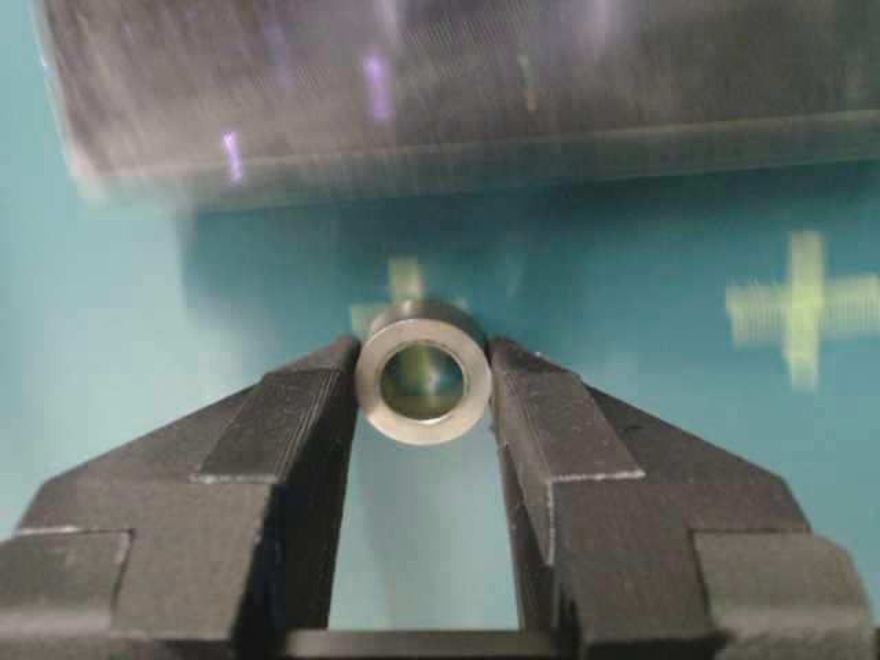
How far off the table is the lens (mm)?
About 160mm

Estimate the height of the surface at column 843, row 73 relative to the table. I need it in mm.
About 25mm

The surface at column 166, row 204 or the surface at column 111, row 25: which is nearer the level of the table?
The surface at column 166, row 204

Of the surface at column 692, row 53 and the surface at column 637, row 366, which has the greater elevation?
The surface at column 692, row 53

